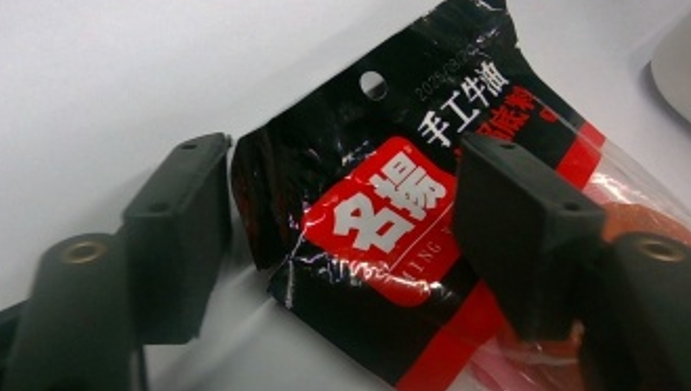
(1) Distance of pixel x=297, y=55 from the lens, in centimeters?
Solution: about 13.7 centimeters
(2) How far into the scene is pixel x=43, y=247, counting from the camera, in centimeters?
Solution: about 9.1 centimeters
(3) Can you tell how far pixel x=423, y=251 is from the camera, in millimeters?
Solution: about 100 millimeters
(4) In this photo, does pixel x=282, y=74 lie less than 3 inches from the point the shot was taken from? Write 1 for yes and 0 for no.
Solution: 0
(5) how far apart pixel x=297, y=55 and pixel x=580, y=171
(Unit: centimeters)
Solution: about 8.7 centimeters
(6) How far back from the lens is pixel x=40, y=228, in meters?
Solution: about 0.093 meters
